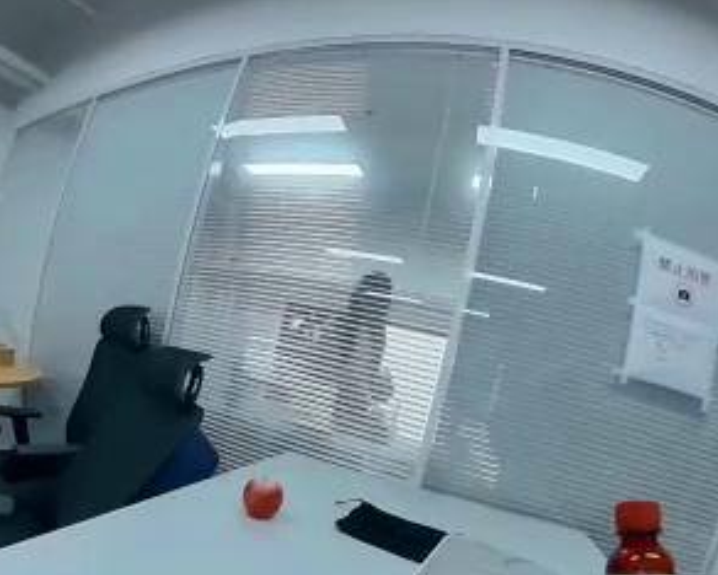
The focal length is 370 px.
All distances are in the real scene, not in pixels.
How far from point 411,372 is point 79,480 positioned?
1.009m

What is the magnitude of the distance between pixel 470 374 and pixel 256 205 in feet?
3.167

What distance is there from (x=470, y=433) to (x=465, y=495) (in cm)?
19.1

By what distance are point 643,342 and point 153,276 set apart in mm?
1756

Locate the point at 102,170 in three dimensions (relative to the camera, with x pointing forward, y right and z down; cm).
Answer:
(169.9, -123.4, -65.8)

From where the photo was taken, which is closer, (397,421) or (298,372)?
(397,421)

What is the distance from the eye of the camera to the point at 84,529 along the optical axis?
370 mm

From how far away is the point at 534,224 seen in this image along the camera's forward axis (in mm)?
1174

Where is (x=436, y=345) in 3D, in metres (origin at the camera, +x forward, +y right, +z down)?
(1.131, 0.238, 0.169)

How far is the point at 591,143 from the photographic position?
47.91 inches

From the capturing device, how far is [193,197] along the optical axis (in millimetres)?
1493

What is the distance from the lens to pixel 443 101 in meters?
1.370

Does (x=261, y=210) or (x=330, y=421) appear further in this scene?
(x=261, y=210)

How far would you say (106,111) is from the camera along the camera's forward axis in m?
1.822

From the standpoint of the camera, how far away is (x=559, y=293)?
1.098 meters

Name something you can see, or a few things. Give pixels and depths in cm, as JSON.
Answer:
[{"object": "bottle", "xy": [638, 556], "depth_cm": 15.2}]

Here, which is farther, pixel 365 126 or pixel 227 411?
pixel 365 126

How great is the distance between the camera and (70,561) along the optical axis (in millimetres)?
291
